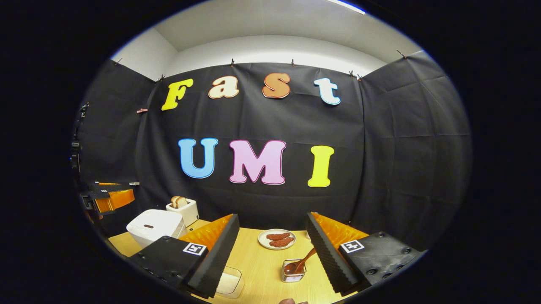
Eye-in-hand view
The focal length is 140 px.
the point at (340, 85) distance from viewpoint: 87.1 centimeters
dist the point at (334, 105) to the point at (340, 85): 26.7 centimeters
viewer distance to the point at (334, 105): 85.6 centimeters
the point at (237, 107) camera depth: 83.7 centimeters
